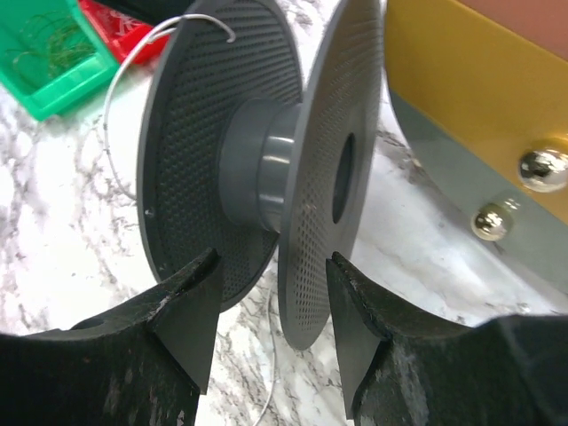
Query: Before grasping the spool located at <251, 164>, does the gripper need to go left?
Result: yep
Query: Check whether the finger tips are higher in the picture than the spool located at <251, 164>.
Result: nope
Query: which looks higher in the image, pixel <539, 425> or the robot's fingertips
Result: the robot's fingertips
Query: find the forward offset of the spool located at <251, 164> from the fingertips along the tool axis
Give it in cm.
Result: 5.2
